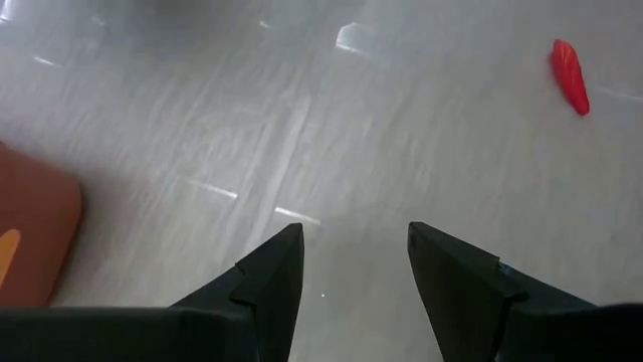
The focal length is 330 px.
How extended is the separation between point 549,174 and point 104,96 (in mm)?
345

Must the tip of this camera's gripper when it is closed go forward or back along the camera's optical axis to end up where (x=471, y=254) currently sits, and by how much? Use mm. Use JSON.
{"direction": "back", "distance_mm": 32}

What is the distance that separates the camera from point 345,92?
25.1cm

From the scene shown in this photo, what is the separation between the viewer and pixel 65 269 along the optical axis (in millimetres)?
236

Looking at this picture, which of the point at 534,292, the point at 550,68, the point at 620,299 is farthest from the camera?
the point at 550,68

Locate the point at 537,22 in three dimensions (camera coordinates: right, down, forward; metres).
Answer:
(0.169, -0.128, 0.255)

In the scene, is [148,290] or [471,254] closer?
[471,254]

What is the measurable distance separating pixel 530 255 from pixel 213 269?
22.8 cm

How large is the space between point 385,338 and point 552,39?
261 mm

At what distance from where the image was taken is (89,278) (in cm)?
23.5

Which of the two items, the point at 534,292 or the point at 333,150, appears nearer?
the point at 534,292

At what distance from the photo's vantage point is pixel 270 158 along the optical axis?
0.245m

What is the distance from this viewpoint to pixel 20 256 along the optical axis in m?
0.194

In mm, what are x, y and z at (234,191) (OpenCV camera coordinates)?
(-67, 6, 242)

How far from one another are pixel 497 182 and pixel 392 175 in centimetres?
7.8

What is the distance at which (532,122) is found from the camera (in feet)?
0.799

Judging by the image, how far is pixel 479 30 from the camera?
0.838 ft

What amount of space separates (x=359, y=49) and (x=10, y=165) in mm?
237

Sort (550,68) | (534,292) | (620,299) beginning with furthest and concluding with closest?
(550,68)
(620,299)
(534,292)

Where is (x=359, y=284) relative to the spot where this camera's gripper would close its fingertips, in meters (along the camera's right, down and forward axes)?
(0.015, 0.052, 0.121)

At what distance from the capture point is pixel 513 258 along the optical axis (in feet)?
0.755

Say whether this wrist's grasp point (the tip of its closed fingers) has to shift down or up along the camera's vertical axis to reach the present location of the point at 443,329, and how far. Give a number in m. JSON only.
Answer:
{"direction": "down", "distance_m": 0.018}

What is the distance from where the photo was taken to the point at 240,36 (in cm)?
26.0

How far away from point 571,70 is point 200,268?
30.6cm

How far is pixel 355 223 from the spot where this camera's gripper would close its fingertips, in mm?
128

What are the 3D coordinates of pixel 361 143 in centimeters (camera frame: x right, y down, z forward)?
(2.8, -3.1, 24.5)
